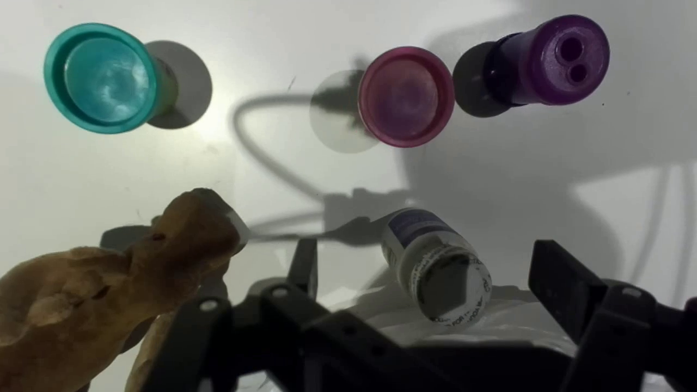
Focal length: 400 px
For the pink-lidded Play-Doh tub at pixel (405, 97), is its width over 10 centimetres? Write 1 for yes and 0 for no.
0
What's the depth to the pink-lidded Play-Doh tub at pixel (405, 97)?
21.0 centimetres
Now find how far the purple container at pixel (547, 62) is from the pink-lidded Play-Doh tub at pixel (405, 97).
7.5 centimetres
